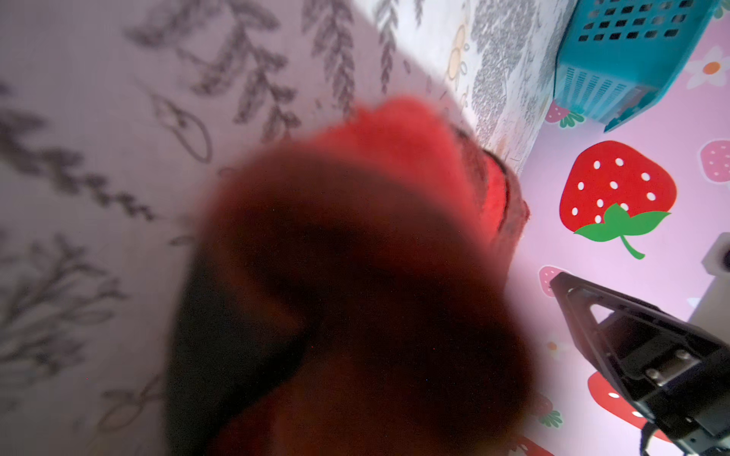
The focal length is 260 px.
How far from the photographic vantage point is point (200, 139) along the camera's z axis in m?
0.040

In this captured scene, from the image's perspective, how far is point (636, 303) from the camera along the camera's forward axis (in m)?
0.207

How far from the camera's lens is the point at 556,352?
1.943 feet

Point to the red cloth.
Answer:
(394, 158)

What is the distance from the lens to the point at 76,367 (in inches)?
1.50

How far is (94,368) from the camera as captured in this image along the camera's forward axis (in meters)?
0.040

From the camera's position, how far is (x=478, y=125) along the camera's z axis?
0.156 m

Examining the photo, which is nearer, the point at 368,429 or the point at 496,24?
the point at 368,429

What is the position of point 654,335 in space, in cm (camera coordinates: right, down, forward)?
(22.5, 6.8, 19.1)

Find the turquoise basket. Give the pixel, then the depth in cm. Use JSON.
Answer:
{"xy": [632, 38], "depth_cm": 25.6}

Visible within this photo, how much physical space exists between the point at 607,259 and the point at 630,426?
13.34 inches

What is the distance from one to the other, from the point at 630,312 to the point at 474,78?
0.725ft

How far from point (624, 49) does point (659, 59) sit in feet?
0.102

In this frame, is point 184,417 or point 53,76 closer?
point 53,76

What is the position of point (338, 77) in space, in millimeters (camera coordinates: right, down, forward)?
(-4, -33, 57)

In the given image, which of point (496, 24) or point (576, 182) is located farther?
point (576, 182)

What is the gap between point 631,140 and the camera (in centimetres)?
47.1

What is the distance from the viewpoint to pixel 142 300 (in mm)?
42

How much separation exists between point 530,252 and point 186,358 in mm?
692
